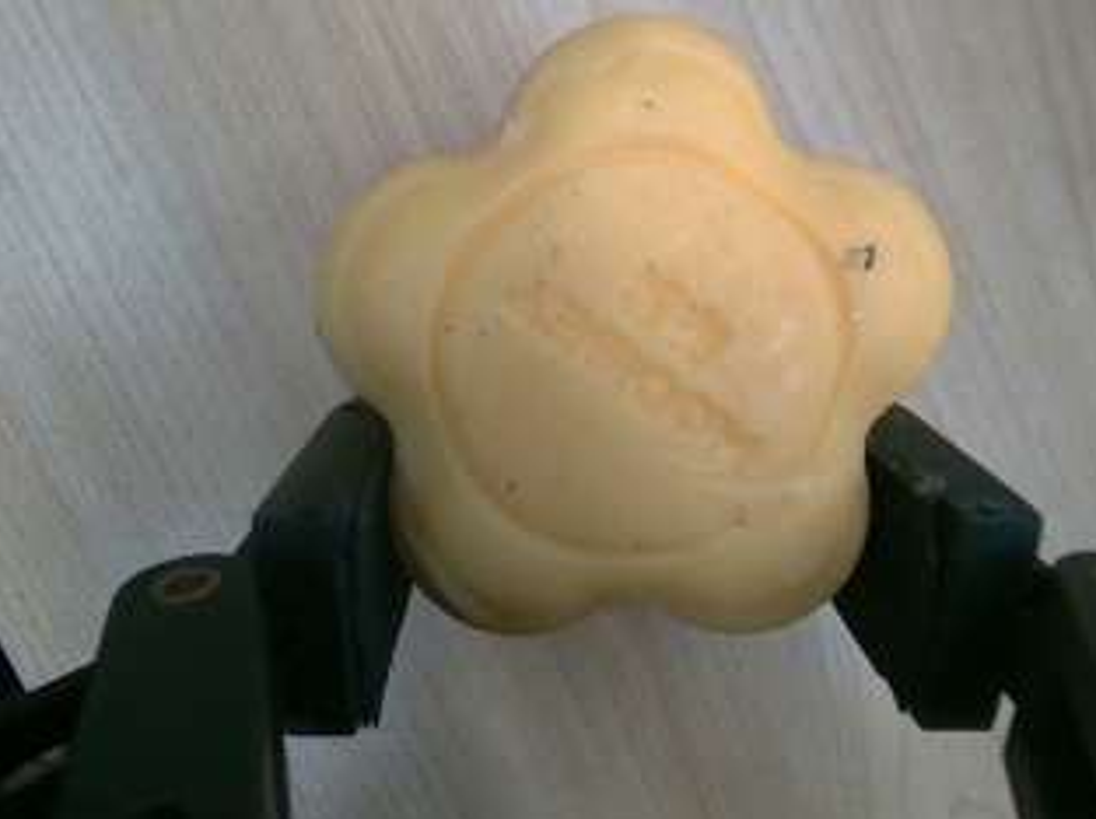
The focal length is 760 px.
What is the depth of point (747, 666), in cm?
11.9
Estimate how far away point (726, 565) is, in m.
0.073
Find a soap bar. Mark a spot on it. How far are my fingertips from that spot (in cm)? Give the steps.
Where the fingertips would meet: pixel (629, 463), depth ≈ 11.2 cm
Soap bar: pixel (635, 295), depth ≈ 6.7 cm
Ahead = object depth − fingertip depth = 6.7 − 11.2 = -4.5 cm
Right of the fingertips ≈ -0.3 cm
Down from the fingertips ≈ -1.7 cm
Straight-line distance = √(ahead² + right² + down²) = √((-4.5)² + (-0.3)² + (-1.7)²) = 4.8 cm
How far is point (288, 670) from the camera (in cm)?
7.0
